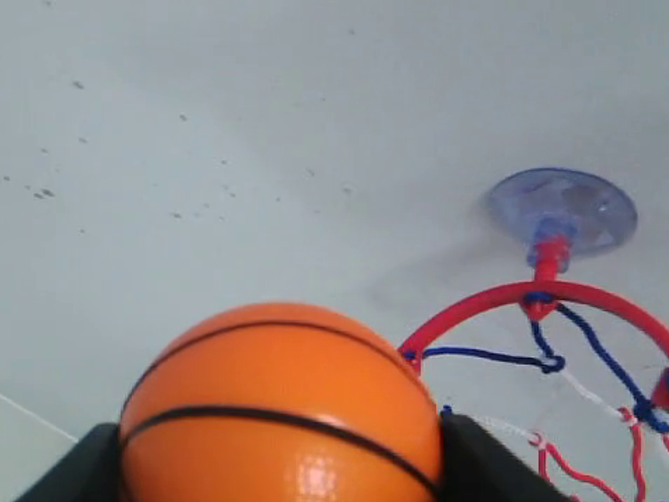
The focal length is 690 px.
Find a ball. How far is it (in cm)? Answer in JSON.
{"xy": [282, 457], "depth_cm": 9.5}
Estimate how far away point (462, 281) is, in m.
0.258
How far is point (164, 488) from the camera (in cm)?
9.8
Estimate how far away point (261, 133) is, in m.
0.230
